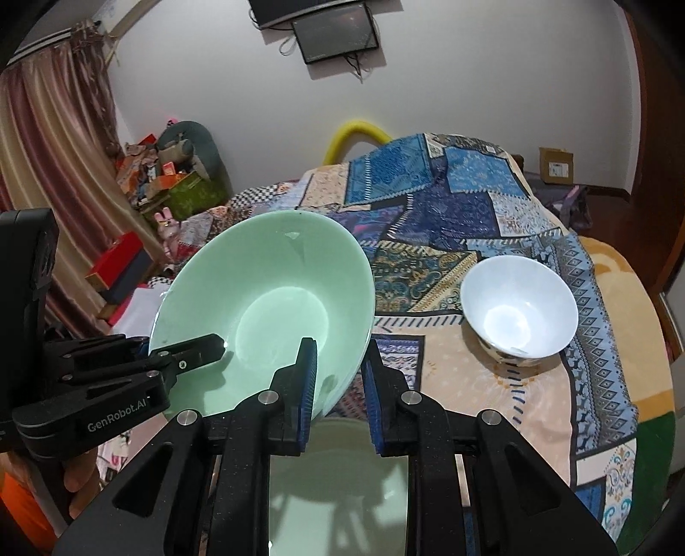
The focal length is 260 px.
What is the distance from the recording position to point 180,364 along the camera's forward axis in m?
0.130

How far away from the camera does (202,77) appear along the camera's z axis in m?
1.124

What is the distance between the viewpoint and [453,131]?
1214 mm

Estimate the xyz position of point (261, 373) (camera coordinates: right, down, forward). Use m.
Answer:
(-0.047, 0.058, 0.160)

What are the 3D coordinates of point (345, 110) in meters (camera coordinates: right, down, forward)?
(0.062, -0.969, 1.253)

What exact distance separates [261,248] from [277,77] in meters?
1.519

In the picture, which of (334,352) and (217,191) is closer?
(334,352)

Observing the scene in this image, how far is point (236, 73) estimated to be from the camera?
1.119 m

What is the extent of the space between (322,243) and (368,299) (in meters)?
0.057

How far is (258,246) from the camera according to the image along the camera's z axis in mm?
180

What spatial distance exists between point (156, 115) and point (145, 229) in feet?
2.905

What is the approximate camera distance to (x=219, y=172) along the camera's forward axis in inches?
61.39

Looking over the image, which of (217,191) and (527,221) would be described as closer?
(527,221)

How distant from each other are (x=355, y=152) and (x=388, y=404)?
5.174 ft

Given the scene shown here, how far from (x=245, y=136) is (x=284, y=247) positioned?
1.638 metres

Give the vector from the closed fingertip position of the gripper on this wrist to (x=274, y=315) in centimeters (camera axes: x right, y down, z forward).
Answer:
(-4.2, -1.5, 5.0)

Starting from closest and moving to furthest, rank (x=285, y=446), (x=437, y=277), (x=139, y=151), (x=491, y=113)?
1. (x=285, y=446)
2. (x=437, y=277)
3. (x=491, y=113)
4. (x=139, y=151)

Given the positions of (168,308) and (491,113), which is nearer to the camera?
(168,308)

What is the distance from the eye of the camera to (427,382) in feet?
0.784

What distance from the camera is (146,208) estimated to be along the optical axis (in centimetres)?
132.5

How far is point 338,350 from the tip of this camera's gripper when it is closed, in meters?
0.012

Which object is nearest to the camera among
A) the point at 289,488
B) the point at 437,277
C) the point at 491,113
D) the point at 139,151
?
the point at 289,488

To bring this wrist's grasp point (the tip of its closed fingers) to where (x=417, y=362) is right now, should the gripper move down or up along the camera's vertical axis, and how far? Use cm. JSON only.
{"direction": "down", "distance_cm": 4.6}

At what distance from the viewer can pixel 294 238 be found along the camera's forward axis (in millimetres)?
170

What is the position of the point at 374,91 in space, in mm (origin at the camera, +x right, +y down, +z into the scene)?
(214, -1041, 1140)

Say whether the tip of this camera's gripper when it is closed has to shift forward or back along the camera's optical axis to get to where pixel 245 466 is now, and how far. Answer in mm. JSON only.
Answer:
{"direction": "back", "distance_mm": 79}

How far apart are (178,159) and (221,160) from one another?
29.2 centimetres
